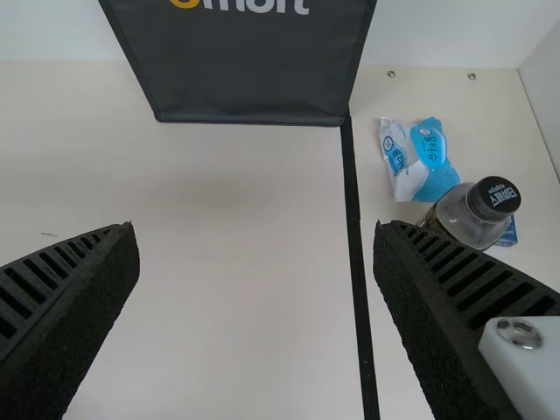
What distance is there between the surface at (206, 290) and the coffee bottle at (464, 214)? 0.300 metres.
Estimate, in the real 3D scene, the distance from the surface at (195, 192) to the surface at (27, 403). 0.430 metres.
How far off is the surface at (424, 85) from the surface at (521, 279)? 0.583 metres.
